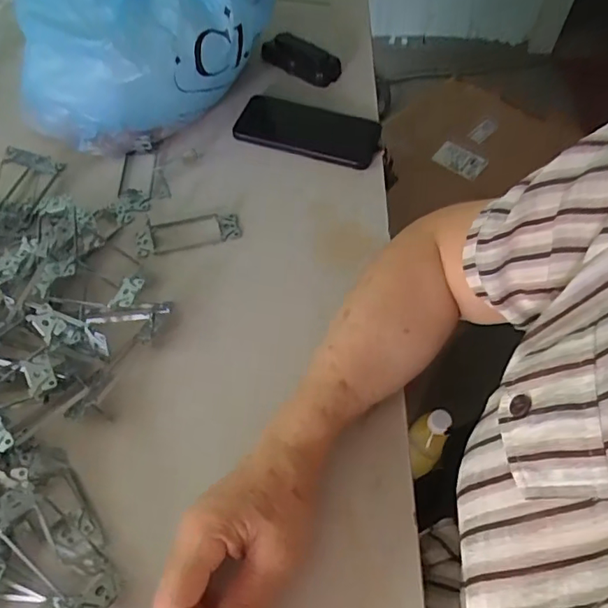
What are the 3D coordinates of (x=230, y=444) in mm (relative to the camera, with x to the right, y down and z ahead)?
(-63, 122, 452)

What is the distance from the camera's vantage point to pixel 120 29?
0.496 meters

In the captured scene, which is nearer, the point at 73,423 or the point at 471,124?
the point at 73,423

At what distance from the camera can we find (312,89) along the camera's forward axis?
26.41 inches

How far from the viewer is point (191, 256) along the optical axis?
1.719 ft

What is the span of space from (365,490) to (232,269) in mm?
243

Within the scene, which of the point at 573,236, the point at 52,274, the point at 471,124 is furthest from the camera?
the point at 471,124

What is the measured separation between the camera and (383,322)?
412 mm

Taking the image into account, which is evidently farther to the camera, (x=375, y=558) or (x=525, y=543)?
(x=375, y=558)

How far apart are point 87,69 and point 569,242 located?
46.9cm

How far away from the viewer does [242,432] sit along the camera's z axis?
0.455 m

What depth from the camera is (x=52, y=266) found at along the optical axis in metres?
0.471

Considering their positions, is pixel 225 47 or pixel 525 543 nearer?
pixel 525 543

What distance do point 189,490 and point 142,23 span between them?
0.435m

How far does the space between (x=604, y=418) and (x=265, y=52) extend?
0.638m

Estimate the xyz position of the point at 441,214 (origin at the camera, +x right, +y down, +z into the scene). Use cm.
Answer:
(11.7, -7.6, 44.2)

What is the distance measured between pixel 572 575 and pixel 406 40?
2051mm

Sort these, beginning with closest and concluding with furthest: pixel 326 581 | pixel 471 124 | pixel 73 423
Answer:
pixel 326 581 < pixel 73 423 < pixel 471 124

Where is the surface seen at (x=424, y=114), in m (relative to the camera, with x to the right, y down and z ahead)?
(0.275, -0.433, 1.189)

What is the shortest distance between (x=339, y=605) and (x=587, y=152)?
0.343 meters

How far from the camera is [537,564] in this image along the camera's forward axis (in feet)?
0.836

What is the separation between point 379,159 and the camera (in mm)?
584

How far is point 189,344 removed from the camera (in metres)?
0.476
